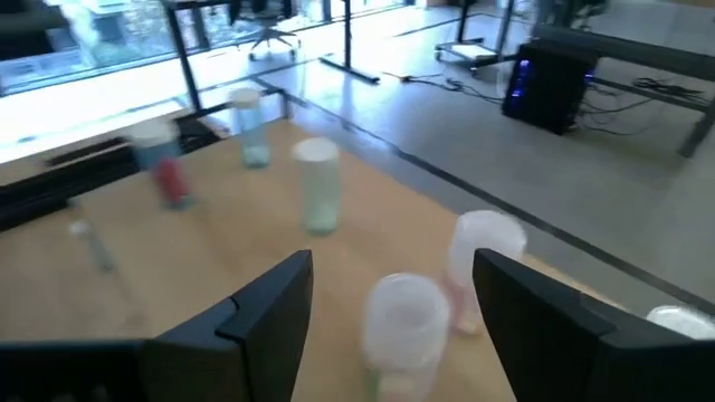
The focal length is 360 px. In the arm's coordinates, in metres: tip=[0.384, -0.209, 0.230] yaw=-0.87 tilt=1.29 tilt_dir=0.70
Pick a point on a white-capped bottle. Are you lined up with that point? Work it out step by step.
White-capped bottle: pixel (403, 324)
Where the gripper would land if lowered straight down: (393, 335)
Gap right in the picture ≈ 0.004 m
Gap up in the picture ≈ 0.005 m
Picture right, in the arm's axes = (cos(yaw), sin(yaw)) = (cos(-0.87), sin(-0.87)) = (0.645, -0.764)
Picture up, in the arm's axes = (-sin(yaw), cos(yaw)) = (0.764, 0.645)
Move = gap right × picture right + gap up × picture up = 0.004 × (0.645, -0.764) + 0.005 × (0.764, 0.645) = (0.006, 0.000) m
Goal = tip + move = (0.384, -0.209) + (0.006, 0.000) = (0.390, -0.209) m
Length of the move = √(0.006² + 0.000²) = 0.006 m
Lined up (within 0.02 m)? 0.006 < 0.02, so yes
